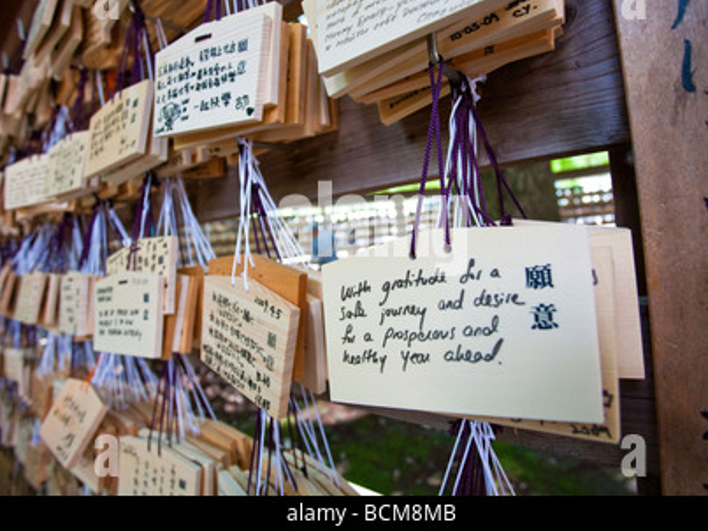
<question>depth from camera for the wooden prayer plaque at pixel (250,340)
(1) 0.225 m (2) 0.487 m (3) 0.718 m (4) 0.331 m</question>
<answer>4</answer>
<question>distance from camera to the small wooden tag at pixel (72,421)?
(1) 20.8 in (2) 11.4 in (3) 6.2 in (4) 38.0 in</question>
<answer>1</answer>
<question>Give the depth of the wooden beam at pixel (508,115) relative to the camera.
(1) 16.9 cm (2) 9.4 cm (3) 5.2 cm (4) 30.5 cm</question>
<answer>4</answer>
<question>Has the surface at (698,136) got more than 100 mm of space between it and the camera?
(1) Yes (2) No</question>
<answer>1</answer>
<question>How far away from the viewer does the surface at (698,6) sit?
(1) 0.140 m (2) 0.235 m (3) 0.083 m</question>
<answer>2</answer>
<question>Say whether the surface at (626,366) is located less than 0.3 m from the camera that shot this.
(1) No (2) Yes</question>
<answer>2</answer>
